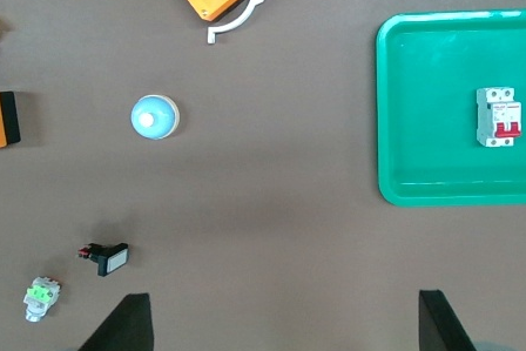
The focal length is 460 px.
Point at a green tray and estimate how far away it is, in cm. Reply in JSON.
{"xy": [430, 168], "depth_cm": 65.5}
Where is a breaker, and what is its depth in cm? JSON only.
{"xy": [498, 117], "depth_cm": 57.6}
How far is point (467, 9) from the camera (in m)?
0.617
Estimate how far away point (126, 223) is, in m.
0.687
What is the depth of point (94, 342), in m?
0.118
